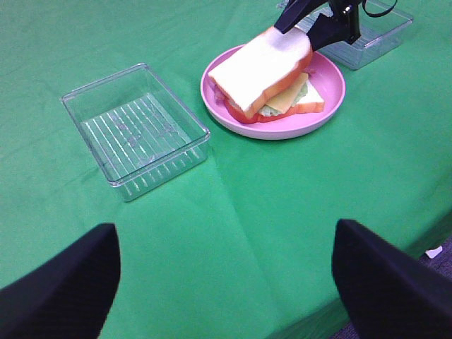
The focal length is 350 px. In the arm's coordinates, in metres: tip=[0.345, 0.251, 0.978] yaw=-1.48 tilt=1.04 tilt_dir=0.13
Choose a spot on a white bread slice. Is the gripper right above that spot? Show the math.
White bread slice: pixel (264, 67)
Spot straight below the gripper: below the picture
Error right in the picture ≈ 0.050 m
Error up in the picture ≈ 0.349 m
Picture right, in the arm's axes = (cos(yaw), sin(yaw)) = (cos(-1.48), sin(-1.48)) = (0.091, -0.996)
Picture up, in the arm's axes = (-sin(yaw), cos(yaw)) = (0.996, 0.091)
Move = error right * picture right + error up * picture up = 0.050 * (0.091, -0.996) + 0.349 * (0.996, 0.091) = (0.352, -0.018) m
New position = tip + move = (0.345, 0.251) + (0.352, -0.018) = (0.697, 0.233) m
Length of the move = sqrt(0.352^2 + (-0.018)^2) = 0.352 m
Lined up (within 0.02 m)? 0.352 >= 0.02, so no
